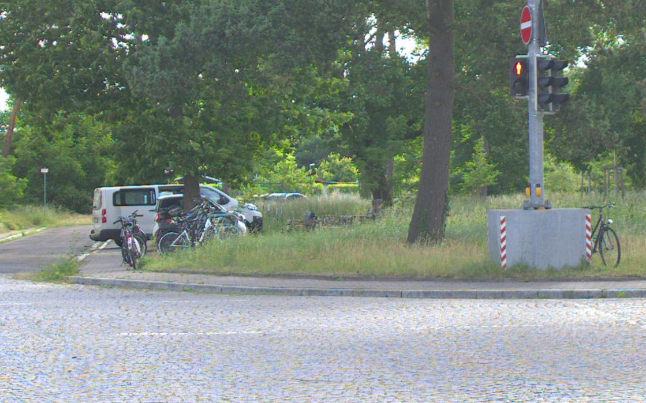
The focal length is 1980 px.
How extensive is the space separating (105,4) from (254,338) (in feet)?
93.2

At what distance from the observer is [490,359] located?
17.4m

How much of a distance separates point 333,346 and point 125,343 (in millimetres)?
2166

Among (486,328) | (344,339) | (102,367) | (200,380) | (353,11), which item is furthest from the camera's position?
(353,11)

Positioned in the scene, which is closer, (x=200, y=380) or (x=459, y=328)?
(x=200, y=380)

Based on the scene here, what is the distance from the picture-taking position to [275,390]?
1489cm

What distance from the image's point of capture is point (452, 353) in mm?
17995

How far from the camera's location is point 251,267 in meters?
34.4

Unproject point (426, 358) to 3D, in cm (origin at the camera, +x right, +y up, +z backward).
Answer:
(91, -138, -1740)

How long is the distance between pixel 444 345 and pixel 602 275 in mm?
11395

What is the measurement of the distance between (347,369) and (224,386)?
5.49ft

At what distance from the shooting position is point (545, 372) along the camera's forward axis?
1624cm

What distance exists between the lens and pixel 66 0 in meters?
50.9

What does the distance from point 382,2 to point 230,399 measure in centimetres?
2493

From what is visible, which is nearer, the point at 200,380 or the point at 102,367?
the point at 200,380

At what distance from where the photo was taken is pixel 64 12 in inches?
2001

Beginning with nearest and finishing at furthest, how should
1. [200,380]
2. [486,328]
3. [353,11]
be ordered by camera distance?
[200,380] < [486,328] < [353,11]

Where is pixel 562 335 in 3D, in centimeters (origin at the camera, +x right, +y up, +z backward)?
(240, -133, -1981)

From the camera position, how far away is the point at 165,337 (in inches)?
804

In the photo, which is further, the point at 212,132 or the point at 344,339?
the point at 212,132

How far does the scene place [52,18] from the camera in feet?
168

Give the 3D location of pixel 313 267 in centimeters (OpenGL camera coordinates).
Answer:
(-16, -110, -3329)

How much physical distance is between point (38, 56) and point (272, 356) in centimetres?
3543
